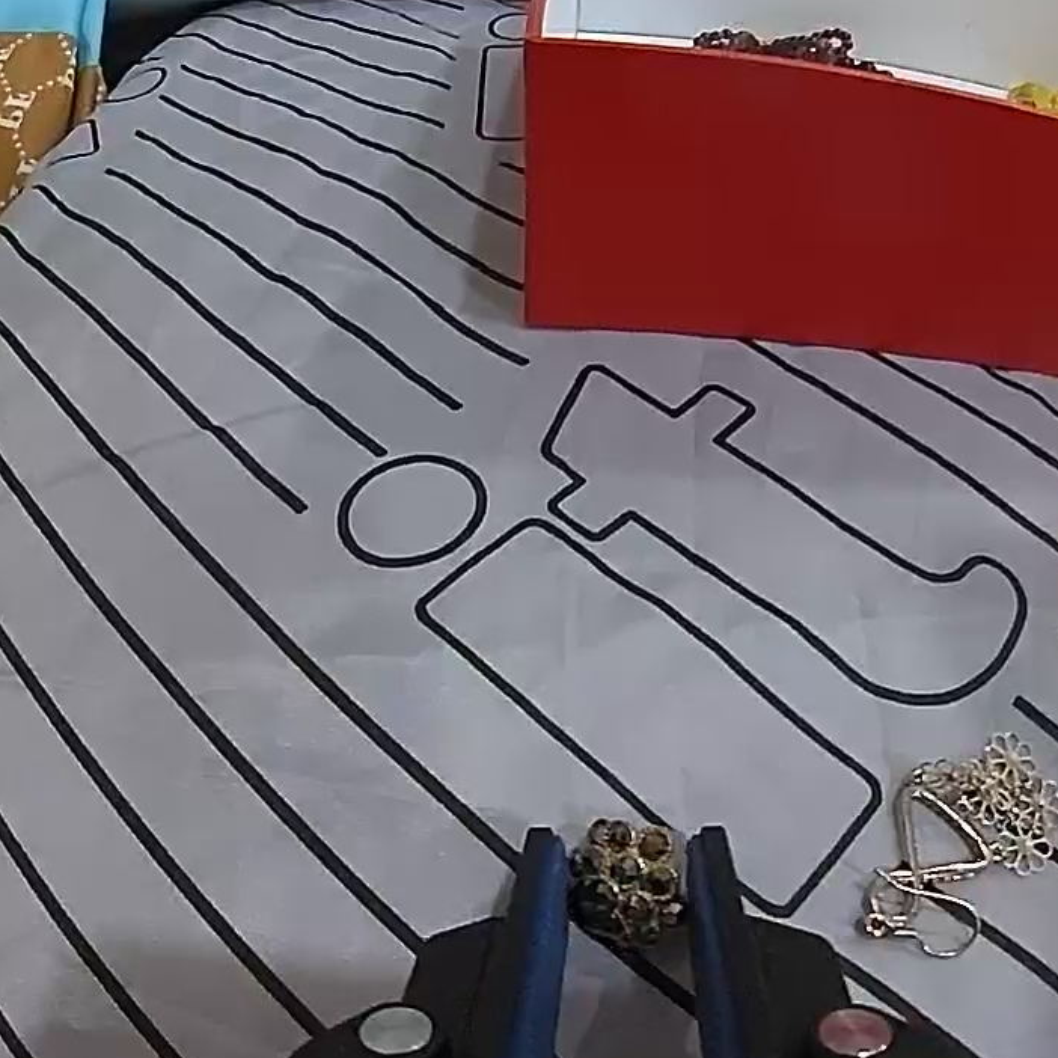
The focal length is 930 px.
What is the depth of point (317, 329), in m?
0.183
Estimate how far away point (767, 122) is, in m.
0.146
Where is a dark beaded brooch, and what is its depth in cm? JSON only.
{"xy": [623, 876], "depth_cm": 12.3}
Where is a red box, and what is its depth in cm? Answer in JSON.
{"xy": [926, 269], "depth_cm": 17.1}
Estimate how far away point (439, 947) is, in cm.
9.6
